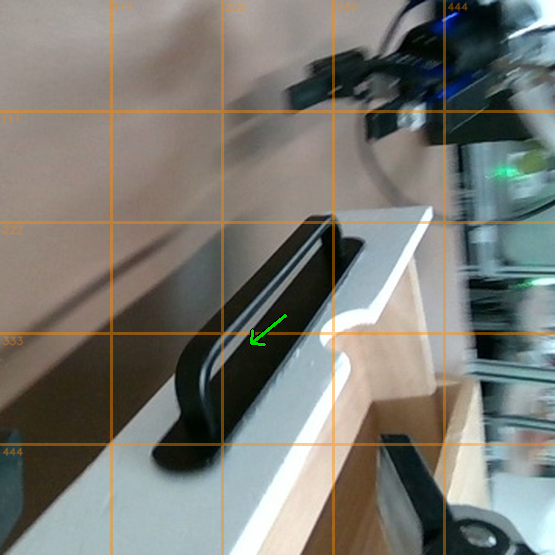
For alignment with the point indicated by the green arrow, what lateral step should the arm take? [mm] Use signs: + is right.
16
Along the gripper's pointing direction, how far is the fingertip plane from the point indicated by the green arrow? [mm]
124
